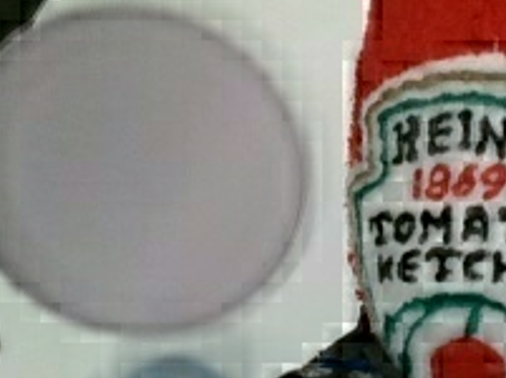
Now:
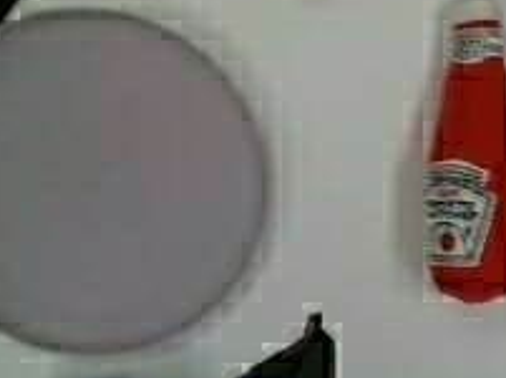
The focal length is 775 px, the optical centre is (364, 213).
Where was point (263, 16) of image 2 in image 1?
out of view
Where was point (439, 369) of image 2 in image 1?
hidden
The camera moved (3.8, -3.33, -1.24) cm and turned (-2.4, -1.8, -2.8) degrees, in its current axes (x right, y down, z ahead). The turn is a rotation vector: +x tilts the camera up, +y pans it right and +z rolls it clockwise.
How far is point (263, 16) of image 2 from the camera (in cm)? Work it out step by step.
Same point in image 1: out of view, so can't triangulate
Depth by eye ≈ 51.8 cm
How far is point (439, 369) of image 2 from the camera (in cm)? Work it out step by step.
Same point in image 1: hidden, so can't triangulate
Depth by eye ≈ 52.2 cm
